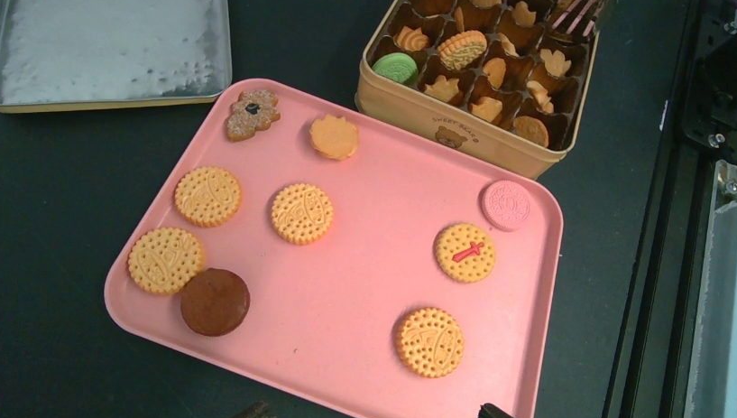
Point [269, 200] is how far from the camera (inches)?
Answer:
That's 12.1 in.
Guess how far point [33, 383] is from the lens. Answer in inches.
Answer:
Somewhere near 9.7 in.
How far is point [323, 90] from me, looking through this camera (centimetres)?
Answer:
That's 35.4 cm.
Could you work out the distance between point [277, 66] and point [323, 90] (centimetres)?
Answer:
~4.8 cm
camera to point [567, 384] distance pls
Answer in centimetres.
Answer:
The depth is 28.8 cm.
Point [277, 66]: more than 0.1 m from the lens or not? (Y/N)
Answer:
Y
